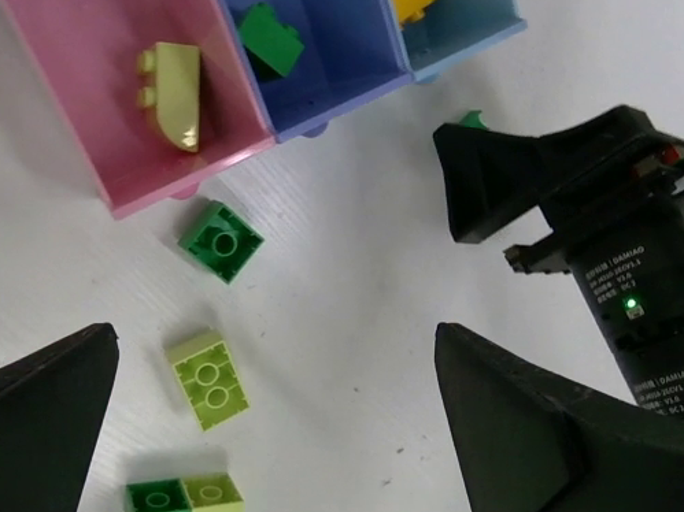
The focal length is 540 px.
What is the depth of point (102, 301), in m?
0.284
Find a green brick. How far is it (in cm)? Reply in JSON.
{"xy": [156, 505], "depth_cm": 30.0}
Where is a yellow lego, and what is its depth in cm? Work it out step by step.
Position in the image: (172, 65)
Endpoints: (168, 43), (168, 140)
Size in the image = 140 - 43 = 97 px
Actual size ≈ 4.2 cm
Distance from the camera = focal length · actual size / size in the image = 540 · 4.2 / 97 = 23.4 cm
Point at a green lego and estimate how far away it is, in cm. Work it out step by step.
Position in the image: (221, 241)
Endpoints: (203, 263), (240, 219)
Size in the image = √((240 - 203)² + (263 - 219)²) = 57 px
Actual size ≈ 3.1 cm
Distance from the camera = focal length · actual size / size in the image = 540 · 3.1 / 57 = 29.4 cm
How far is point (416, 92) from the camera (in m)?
0.336
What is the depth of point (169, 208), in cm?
28.8
